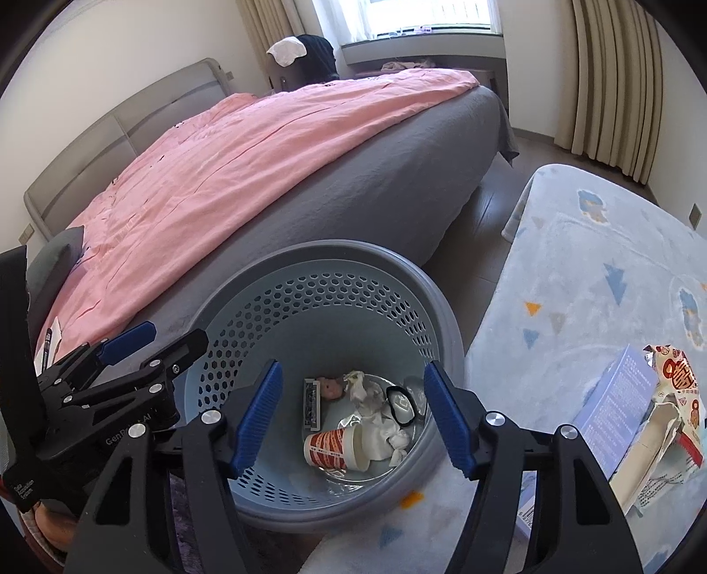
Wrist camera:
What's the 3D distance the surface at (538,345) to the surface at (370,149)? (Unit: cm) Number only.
39
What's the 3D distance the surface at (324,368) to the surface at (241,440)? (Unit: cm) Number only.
36
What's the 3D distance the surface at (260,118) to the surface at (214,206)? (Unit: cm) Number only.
29
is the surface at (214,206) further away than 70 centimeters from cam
no
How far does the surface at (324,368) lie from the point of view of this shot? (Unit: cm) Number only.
42
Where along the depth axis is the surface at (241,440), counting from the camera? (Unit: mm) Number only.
69
